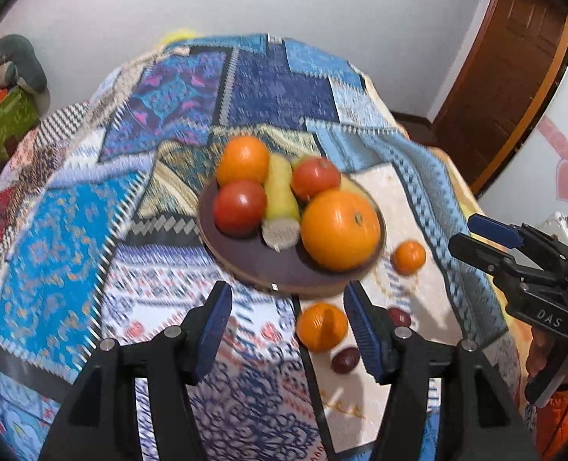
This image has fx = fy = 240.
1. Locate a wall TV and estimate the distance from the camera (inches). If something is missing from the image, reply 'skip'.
skip
2. Say the depth of the spot at pixel [155, 124]. Use inches. Roughly is fine.
12
3. What is the true 3D distance from the large orange at [341, 229] to the spot at pixel [470, 281] in inches? Roughly is fine. If something is missing from the image, reply 'skip'.
8
4. Tell me the distance between the camera and the round dark plate at [250, 261]. Use inches. Roughly is fine. If something is missing from the image, reply 'skip'.
8
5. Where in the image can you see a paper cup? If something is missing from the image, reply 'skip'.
skip
